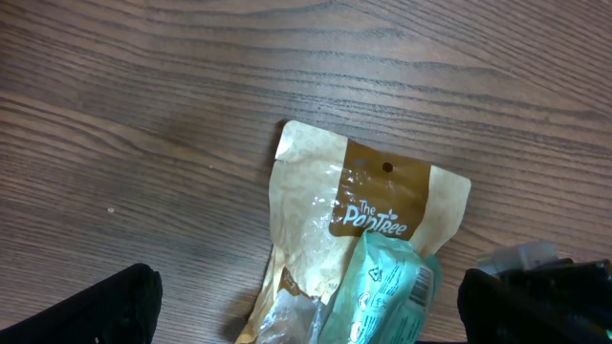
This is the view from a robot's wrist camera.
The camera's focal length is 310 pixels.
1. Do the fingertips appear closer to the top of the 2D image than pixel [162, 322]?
Yes.
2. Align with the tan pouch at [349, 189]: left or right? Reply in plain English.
Relative to my fingers, the tan pouch at [349, 189] is on my right.
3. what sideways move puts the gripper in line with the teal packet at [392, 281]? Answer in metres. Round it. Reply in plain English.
The left/right displacement of the teal packet at [392, 281] relative to the tool tip is 0.06 metres right.
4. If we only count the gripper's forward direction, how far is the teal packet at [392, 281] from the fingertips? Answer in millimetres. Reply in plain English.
Ignoring sideways offset, the teal packet at [392, 281] is ahead of the fingertips along the gripper's axis by 79 millimetres.
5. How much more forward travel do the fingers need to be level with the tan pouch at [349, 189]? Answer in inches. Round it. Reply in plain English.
Moving straight along its axis, the tool tip reaches the level of the tan pouch at [349, 189] after 4 inches.
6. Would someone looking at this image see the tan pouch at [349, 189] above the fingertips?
Yes.
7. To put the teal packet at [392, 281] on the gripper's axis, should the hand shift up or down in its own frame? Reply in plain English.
To aim directly at the teal packet at [392, 281], the end effector must shift, in its own frame, down.
